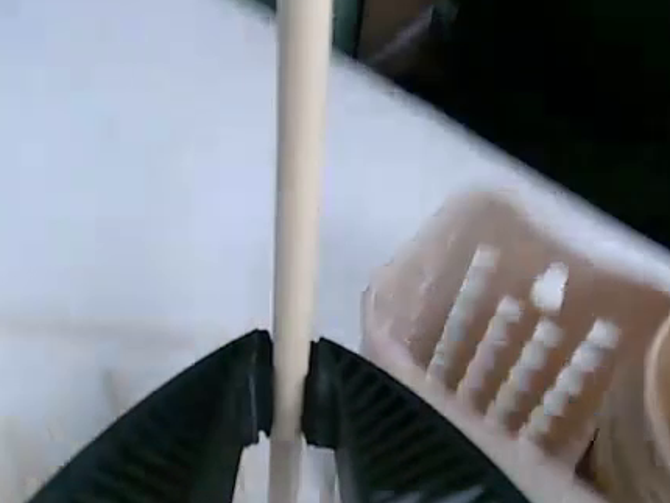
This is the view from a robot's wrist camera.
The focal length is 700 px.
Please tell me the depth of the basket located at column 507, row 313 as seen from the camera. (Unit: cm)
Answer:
27.9 cm.
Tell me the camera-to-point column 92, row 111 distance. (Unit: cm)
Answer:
48.0 cm.
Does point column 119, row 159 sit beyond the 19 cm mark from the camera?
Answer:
Yes.
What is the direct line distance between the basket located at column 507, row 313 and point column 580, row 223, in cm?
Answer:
20.4 cm.
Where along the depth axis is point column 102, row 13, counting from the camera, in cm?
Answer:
55.1 cm.
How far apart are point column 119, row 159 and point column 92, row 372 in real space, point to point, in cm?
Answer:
15.6 cm.
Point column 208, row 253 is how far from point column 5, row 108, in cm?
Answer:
18.5 cm.
